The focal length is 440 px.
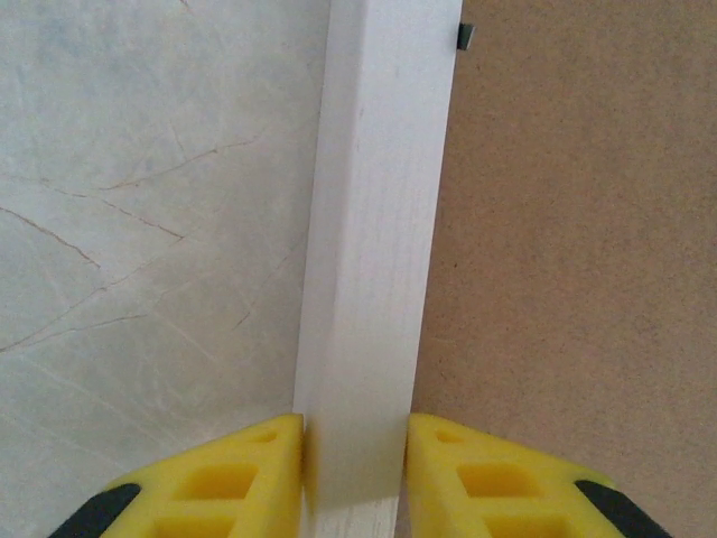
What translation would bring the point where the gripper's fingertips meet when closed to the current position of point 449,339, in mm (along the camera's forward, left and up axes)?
(22, -25, 17)

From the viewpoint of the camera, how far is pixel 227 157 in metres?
0.093

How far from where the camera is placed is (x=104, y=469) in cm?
9.4

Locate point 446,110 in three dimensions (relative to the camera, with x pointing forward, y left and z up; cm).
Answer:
(8.2, -1.8, 3.0)

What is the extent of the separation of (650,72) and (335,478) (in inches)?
5.32

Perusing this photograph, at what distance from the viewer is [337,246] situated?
0.260ft

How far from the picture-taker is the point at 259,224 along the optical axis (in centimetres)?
9.7

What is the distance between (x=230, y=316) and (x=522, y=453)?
6.4 centimetres

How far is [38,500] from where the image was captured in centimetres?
9.1

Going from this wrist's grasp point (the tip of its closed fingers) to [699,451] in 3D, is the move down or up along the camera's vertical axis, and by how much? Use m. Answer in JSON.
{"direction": "down", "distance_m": 0.027}

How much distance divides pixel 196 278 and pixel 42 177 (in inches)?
1.34

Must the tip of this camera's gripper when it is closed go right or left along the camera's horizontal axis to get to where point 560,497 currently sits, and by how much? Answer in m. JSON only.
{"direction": "right", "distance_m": 0.028}

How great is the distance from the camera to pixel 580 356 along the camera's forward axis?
0.424 ft

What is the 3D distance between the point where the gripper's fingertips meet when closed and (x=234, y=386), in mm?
30

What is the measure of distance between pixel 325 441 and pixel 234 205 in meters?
0.051

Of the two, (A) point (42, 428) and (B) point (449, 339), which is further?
(B) point (449, 339)

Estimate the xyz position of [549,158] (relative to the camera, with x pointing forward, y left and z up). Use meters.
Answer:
(0.118, -0.053, 0.030)

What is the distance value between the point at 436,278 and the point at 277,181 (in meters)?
0.046

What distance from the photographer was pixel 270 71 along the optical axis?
93 mm

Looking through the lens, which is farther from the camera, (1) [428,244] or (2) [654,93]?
(2) [654,93]

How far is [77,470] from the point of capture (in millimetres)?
93

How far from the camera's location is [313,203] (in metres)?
0.098

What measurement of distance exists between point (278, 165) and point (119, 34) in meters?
0.038

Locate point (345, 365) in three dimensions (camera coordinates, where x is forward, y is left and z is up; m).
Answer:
(0.081, 0.001, -0.017)
